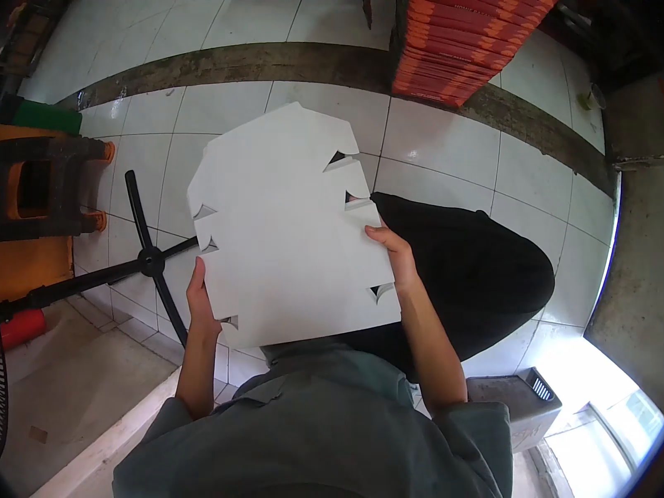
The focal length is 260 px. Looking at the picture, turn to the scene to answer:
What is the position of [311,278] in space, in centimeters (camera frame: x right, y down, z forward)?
(-2.8, 4.1, 35.2)

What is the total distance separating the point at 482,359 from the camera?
598 millimetres

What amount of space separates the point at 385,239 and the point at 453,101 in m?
0.419

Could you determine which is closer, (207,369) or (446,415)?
(446,415)

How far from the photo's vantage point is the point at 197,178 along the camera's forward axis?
0.363 meters

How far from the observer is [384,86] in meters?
0.510

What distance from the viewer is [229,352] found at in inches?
26.38

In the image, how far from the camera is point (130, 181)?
593mm

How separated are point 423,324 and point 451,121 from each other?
0.470m

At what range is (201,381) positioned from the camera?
1.108ft

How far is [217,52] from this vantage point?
1.730 feet

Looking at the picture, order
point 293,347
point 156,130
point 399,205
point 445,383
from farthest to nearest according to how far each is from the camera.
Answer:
1. point 156,130
2. point 399,205
3. point 293,347
4. point 445,383

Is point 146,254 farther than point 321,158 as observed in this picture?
Yes

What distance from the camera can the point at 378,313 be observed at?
1.133 ft

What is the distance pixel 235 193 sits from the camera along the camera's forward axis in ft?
1.164

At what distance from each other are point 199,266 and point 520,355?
2.851ft

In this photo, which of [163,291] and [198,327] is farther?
[163,291]

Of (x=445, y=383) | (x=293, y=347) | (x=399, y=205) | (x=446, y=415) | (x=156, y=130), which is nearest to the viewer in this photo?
(x=446, y=415)

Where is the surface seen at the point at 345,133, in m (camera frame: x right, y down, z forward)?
(0.020, -0.155, 0.318)

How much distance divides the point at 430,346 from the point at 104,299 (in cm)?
112.1

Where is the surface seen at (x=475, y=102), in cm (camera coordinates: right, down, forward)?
(36.9, -36.5, 49.0)

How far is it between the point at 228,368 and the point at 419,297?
637 mm

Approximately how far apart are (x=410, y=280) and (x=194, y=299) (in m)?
0.318
